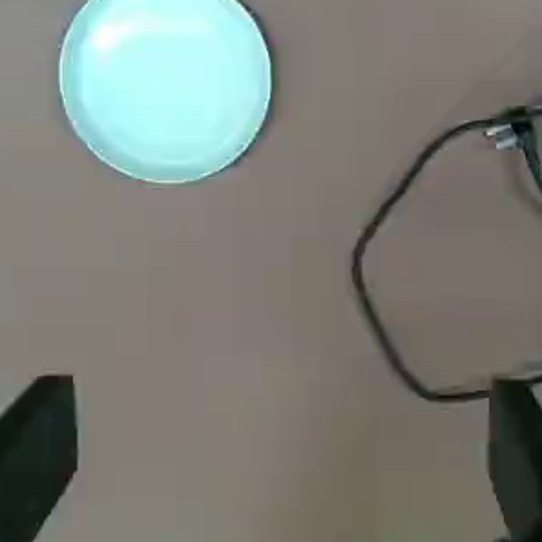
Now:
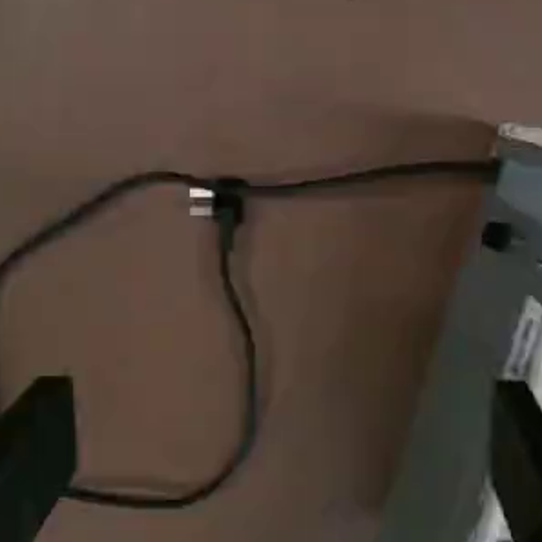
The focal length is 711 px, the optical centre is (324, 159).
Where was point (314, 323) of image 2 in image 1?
out of view
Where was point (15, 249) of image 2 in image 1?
[365, 229]
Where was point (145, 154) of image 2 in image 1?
[439, 117]
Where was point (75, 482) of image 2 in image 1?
[471, 388]
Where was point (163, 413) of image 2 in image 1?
[520, 311]
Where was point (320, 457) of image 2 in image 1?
out of view
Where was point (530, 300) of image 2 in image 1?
out of view
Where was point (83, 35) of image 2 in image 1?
[359, 44]
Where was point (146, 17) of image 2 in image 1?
[404, 10]
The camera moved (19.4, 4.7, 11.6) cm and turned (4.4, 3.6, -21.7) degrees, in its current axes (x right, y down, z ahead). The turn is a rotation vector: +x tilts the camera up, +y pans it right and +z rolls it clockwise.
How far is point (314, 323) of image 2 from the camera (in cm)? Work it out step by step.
In image 1: out of view, so can't triangulate
Depth by eye: about 54.5 cm
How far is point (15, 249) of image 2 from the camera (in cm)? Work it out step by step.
In image 1: (365, 229)
Lens distortion: small
Corrected for the turn = (365, 229) rotated by (-4.4, -3.6, 21.7) degrees = (282, 285)
Parallax in x = 282 - 15 = 267 px
Pixels from centre = 282 - 324 = -42 px
Depth = (focal length * move right - pixels from centre * move ahead) / parallax = (711 * 19.4 - (-42) * 11.6) / 267 = (13793.4 - (-487.2)) / 267 = 14280.6 / 267 = 53.5 cm
